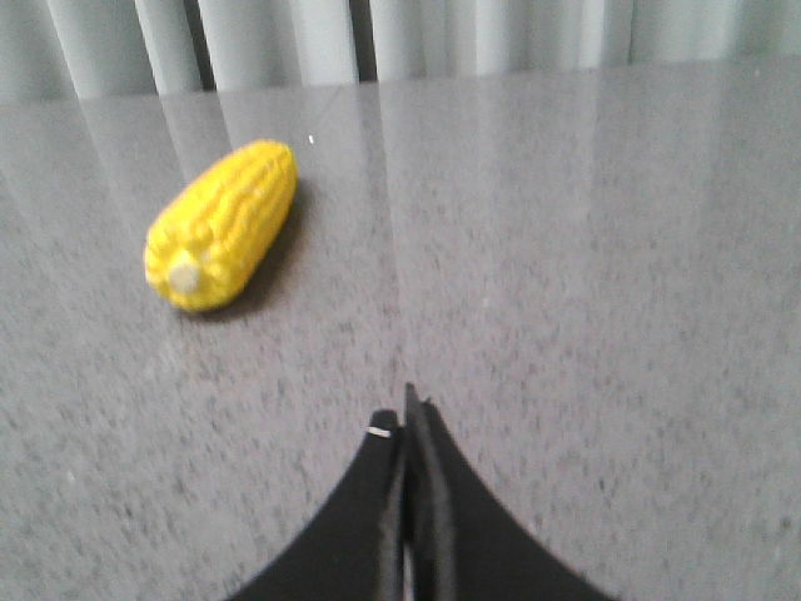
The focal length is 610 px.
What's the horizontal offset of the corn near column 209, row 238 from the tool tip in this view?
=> Left: 0.088 meters.
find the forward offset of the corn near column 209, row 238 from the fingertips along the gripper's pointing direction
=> Approximately 0.168 meters.
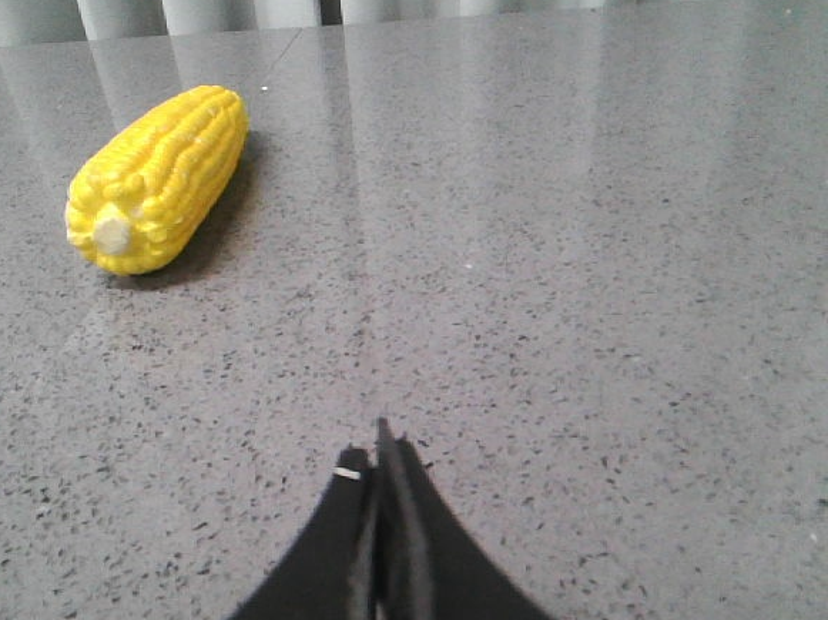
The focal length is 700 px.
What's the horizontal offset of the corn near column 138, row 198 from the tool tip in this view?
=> Left: 0.090 meters.
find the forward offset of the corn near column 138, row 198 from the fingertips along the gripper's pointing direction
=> Approximately 0.165 meters.
